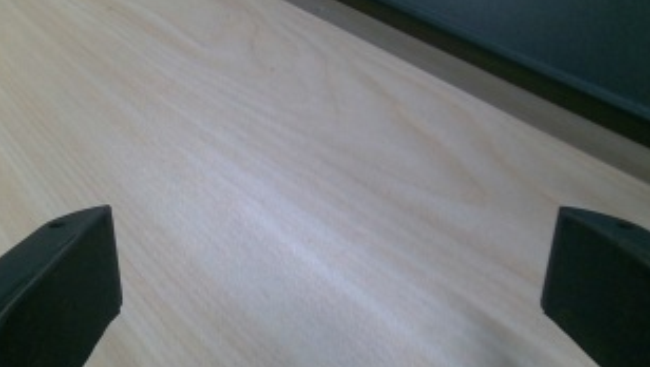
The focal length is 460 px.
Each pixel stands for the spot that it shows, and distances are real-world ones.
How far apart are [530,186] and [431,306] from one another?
5.9 cm

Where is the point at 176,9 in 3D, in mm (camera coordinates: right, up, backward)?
(-75, 88, -228)

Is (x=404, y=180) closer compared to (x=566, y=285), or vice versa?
(x=566, y=285)

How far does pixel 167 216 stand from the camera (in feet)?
0.529

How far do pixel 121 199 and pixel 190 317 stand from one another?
56mm

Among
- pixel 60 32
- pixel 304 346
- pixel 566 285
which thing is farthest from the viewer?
pixel 60 32

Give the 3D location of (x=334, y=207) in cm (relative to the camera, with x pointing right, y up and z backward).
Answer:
(0.3, -0.8, -16.1)

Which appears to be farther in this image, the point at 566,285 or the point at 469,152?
the point at 469,152

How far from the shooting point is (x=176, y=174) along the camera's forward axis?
0.172 meters

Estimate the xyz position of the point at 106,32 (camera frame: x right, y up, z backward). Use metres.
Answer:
(-0.108, 0.075, -0.220)

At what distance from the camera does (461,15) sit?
0.676 ft

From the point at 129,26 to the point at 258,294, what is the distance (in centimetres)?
15.6

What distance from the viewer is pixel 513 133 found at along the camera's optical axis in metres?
0.180

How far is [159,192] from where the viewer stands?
6.60 inches

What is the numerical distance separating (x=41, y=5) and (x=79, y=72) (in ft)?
0.222

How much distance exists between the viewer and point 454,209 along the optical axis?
0.162m

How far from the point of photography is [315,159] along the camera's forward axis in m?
0.174

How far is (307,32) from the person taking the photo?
217mm

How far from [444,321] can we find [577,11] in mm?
150

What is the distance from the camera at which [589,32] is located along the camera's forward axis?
0.198 m

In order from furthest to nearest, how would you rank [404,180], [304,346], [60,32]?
[60,32] → [404,180] → [304,346]

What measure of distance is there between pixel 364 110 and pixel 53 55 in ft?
0.500

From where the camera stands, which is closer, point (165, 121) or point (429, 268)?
point (429, 268)
